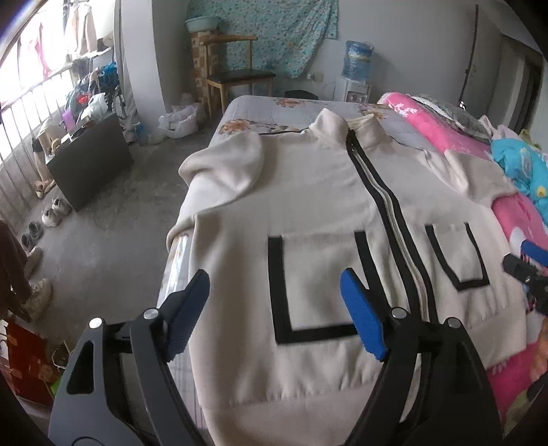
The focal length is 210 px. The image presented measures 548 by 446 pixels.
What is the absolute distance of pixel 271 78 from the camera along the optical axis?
1.230 metres

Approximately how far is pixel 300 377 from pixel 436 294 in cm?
18.7

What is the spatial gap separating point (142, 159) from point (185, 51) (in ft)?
3.493

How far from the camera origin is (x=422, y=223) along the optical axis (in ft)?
0.876

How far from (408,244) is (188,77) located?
2.055 m

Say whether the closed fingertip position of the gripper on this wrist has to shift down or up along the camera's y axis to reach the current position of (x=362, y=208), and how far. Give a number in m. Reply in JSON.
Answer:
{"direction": "up", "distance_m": 0.050}

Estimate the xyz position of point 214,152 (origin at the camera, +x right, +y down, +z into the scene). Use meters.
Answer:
(-0.106, -0.116, 0.344)

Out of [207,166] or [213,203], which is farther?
[207,166]

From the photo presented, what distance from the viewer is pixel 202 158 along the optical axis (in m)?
0.330

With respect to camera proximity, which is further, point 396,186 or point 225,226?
point 396,186

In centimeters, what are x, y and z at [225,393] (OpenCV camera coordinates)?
(-4.3, 15.0, 13.1)

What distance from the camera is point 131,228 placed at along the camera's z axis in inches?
34.15

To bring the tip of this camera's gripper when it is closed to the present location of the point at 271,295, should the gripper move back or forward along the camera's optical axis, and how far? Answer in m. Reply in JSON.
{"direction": "forward", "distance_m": 0.068}

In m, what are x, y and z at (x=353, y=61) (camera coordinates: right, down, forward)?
(0.712, -1.423, 1.409)

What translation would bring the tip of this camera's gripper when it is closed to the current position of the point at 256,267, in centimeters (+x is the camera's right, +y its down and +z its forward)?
(-2.0, 1.6, 8.7)

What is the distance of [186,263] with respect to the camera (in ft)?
0.756

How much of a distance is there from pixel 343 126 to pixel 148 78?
161.1cm

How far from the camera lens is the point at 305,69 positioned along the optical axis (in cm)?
165.0

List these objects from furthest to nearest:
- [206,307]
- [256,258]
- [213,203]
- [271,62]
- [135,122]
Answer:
[271,62] > [135,122] > [213,203] > [256,258] > [206,307]

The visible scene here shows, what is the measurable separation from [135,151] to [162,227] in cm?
91.7

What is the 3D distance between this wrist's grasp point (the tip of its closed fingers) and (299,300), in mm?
85

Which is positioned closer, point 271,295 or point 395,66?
point 271,295

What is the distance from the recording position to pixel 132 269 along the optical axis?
2.404ft

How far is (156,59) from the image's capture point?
1031mm

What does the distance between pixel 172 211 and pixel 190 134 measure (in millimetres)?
817

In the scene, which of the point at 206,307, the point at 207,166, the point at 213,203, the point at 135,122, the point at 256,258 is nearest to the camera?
the point at 206,307

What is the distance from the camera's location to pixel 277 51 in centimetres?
151.4
